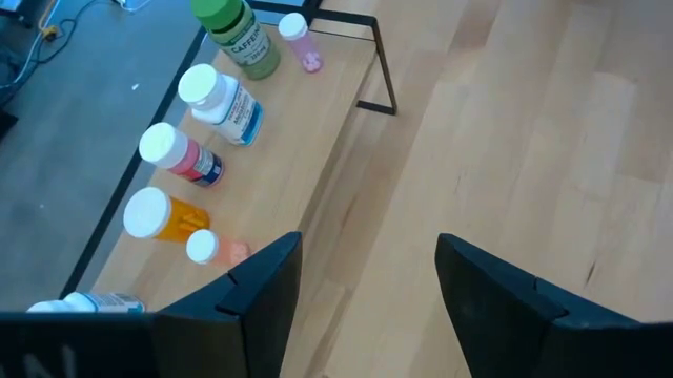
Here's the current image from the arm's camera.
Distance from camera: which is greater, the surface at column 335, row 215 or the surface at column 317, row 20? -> surface at column 335, row 215
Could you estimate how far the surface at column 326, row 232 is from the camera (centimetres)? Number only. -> 46.9
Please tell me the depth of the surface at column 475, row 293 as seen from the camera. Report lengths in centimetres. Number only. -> 8.1
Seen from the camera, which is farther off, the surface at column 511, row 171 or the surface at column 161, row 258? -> surface at column 511, row 171
